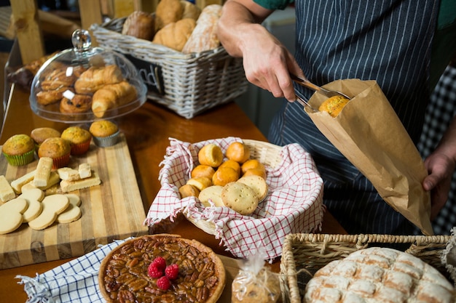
<question>how long the brown paper bag at pixel (x=378, y=147) in real life
(A) 1.1ft
(B) 0.5ft</question>
<answer>(A)</answer>
<question>Work out how far the wicker basket at pixel (x=178, y=71) is from the metal tongs at pixel (x=314, y=88).
(A) 0.8ft
(B) 1.5ft
(C) 0.4ft</question>
<answer>(B)</answer>
<question>Which one is closer to the lens, the wicker basket at pixel (x=178, y=71) or the red and white checkered cloth, in this image?
(A) the wicker basket
(B) the red and white checkered cloth</question>
<answer>(B)</answer>
<question>Distance of the croissant at pixel (x=97, y=78) relative to the red and white checkered cloth at pixel (x=267, y=217)?
(A) 0.8ft
(B) 3.0ft
(C) 1.3ft
(D) 1.9ft</question>
<answer>(D)</answer>
<question>Which one is deeper in the image, the metal tongs at pixel (x=314, y=88) or the croissant at pixel (x=97, y=78)?
(A) the metal tongs
(B) the croissant</question>
<answer>(B)</answer>
